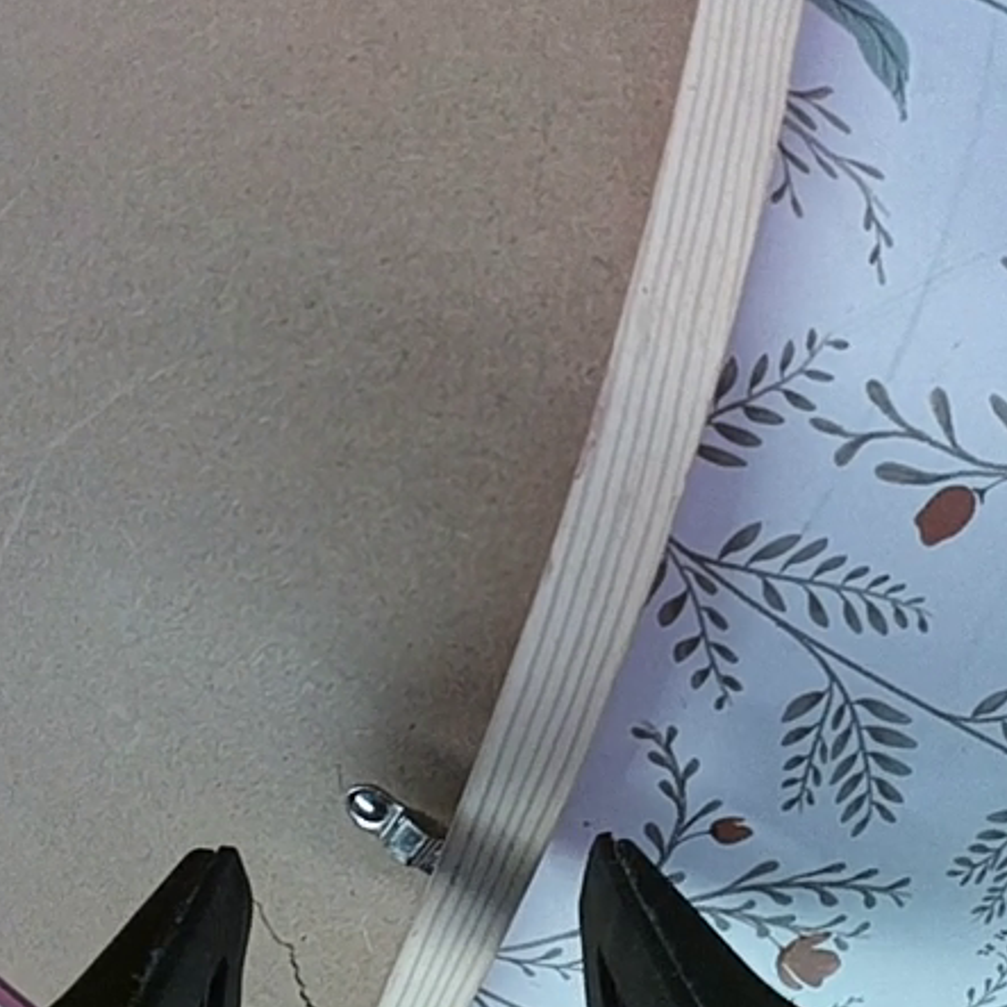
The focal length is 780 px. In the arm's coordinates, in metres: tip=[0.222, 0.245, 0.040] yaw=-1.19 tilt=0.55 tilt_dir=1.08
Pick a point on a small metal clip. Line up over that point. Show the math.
Small metal clip: pixel (408, 833)
Spot straight below the gripper: (445, 836)
Offset right in the picture ≈ -0.009 m
Offset up in the picture ≈ -0.005 m
Picture right, in the arm's axes = (cos(yaw), sin(yaw)) = (cos(-1.19), sin(-1.19)) = (0.372, -0.928)
Picture up, in the arm's axes = (-sin(yaw), cos(yaw)) = (0.928, 0.372)
Move = offset right × picture right + offset up × picture up = -0.009 × (0.372, -0.928) + (-0.005) × (0.928, 0.372) = (-0.008, 0.006) m
New position = tip + move = (0.222, 0.245) + (-0.008, 0.006) = (0.214, 0.251) m
Length of the move = √((-0.008)² + 0.006²) = 0.010 m
Already lined up (within 0.02 m)? 0.010 < 0.02, so yes
